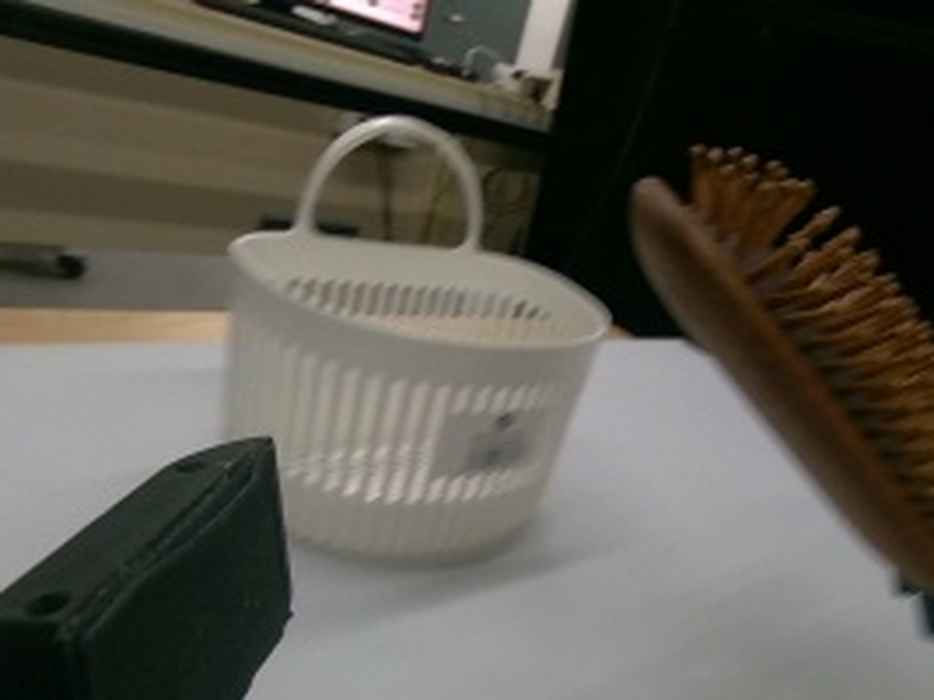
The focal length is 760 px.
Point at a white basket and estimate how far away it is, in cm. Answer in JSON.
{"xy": [411, 348], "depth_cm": 25.9}
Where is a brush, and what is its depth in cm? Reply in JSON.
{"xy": [785, 302], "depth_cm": 18.7}
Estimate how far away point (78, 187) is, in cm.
126.1
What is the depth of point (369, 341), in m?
0.256
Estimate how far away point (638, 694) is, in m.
0.281
